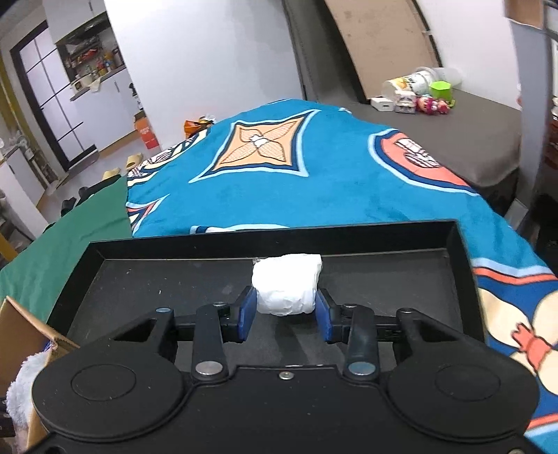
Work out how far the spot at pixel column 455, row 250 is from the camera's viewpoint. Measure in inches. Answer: Seen from the camera, the spot at pixel column 455, row 250 lies at a depth of 6.4 in.
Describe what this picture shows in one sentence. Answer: A black gripper with blue fingertips holds a small white object over a black tray resting on a bright blue patterned cloth, with a room visible behind.
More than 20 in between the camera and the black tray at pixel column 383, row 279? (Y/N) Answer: N.
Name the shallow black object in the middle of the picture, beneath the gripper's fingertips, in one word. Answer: Tray
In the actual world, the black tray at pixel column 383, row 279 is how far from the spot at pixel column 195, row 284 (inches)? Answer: The vector from the black tray at pixel column 383, row 279 to the spot at pixel column 195, row 284 has a length of 6.5 in.
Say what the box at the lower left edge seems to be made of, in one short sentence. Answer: It seems to be made of brown cardboard.
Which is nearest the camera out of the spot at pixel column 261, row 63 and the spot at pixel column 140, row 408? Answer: Between the spot at pixel column 261, row 63 and the spot at pixel column 140, row 408, the one that comes first in depth is the spot at pixel column 140, row 408.
